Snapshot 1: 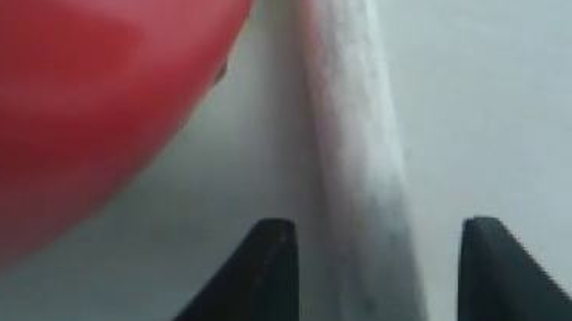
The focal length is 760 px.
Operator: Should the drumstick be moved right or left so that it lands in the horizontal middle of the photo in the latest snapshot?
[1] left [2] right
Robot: 1
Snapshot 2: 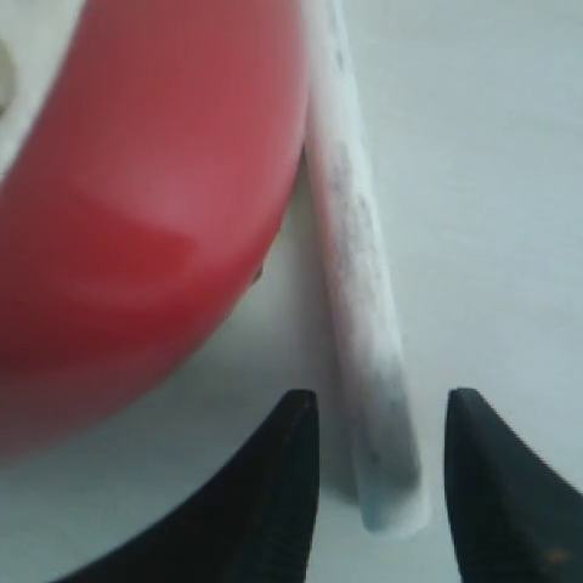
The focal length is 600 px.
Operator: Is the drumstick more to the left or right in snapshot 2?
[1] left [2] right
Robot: 2
